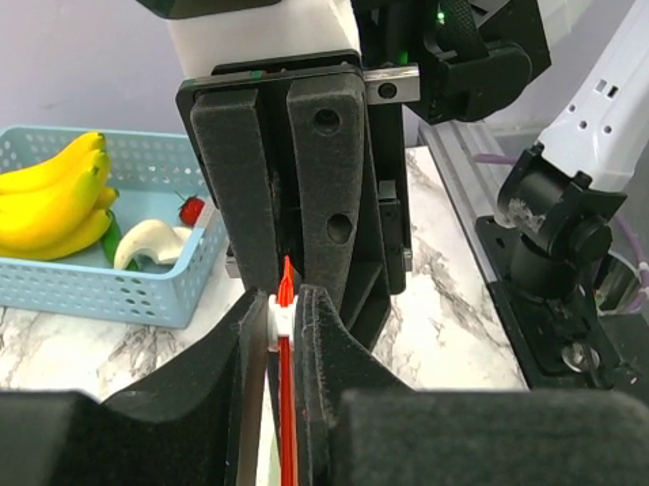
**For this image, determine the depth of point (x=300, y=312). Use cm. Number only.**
12.2

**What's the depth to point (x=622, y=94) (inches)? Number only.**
14.9

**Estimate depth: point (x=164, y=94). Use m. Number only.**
0.671

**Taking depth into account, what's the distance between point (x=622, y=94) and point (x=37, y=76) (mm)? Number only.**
629

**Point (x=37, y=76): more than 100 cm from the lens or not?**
no

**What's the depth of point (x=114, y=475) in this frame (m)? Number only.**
0.038

